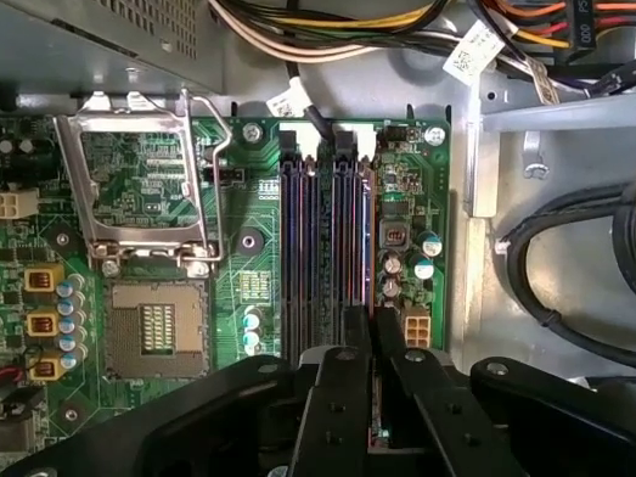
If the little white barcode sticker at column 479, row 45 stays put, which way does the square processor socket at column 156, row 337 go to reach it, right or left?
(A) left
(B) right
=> (B)
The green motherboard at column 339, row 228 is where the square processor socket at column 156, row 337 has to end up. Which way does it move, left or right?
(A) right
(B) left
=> (A)
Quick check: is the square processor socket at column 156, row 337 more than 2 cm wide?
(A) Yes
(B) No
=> (A)
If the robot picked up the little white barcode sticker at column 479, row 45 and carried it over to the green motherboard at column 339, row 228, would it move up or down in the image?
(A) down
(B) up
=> (A)
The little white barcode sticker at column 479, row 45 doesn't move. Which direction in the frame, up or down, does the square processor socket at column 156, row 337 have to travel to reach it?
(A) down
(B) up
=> (B)
